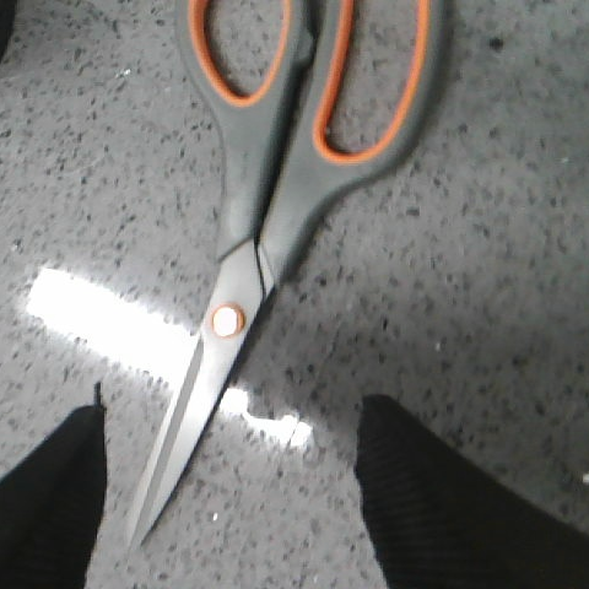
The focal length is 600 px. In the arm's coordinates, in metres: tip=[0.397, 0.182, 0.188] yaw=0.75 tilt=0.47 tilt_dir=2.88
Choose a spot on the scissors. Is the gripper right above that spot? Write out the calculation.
Scissors: pixel (286, 174)
Where the gripper would land: (295, 390)
Error right in the picture ≈ 0.001 m
Error up in the picture ≈ 0.063 m
Picture right, in the arm's axes = (cos(yaw), sin(yaw)) = (cos(0.75), sin(0.75)) = (0.732, 0.682)
Picture up, in the arm's axes = (-sin(yaw), cos(yaw)) = (-0.682, 0.732)
Move = error right × picture right + error up × picture up = 0.001 × (0.732, 0.682) + 0.063 × (-0.682, 0.732) = (-0.042, 0.047) m
Target = tip + move = (0.397, 0.182) + (-0.042, 0.047) = (0.355, 0.229) m
Distance to move = √((-0.042)² + 0.047²) = 0.063 m
Lined up (within 0.02 m)? 0.063 ≥ 0.02, so no
